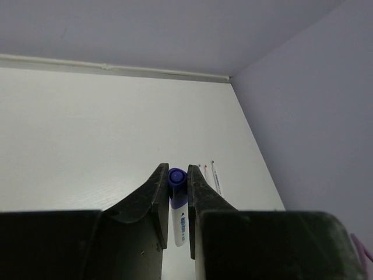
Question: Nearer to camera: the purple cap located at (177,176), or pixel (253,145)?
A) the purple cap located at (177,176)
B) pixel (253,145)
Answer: A)

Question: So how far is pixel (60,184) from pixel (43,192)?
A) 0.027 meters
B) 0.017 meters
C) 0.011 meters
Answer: A)

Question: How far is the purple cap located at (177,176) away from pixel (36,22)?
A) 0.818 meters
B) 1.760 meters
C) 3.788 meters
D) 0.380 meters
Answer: D)

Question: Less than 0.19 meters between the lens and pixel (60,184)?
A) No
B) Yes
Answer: A)

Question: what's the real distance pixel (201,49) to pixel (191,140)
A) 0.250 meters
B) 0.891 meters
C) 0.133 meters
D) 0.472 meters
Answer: A)

